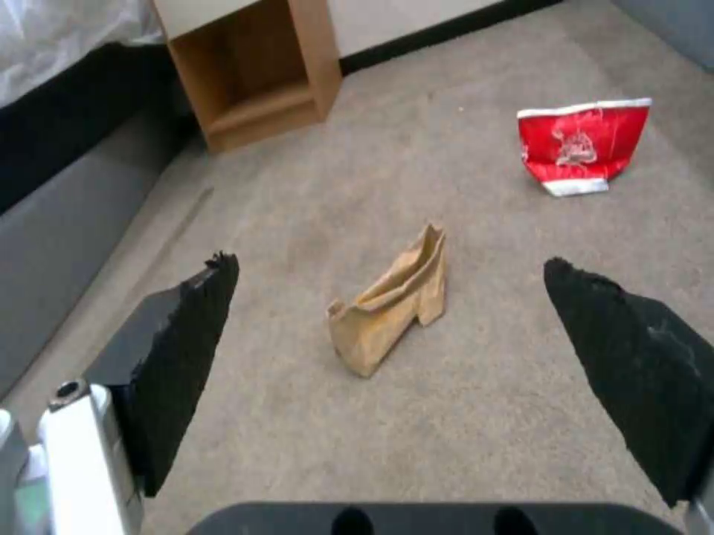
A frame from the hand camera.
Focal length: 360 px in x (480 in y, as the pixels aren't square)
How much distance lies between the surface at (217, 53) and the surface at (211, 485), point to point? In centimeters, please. 116 cm.
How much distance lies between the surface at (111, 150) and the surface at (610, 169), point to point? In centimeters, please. 114 cm.
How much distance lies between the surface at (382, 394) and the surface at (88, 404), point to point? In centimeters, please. 37 cm.
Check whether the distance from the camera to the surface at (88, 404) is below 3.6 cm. No.
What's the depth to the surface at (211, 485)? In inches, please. 16 in.
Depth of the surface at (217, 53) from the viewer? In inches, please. 49 in.
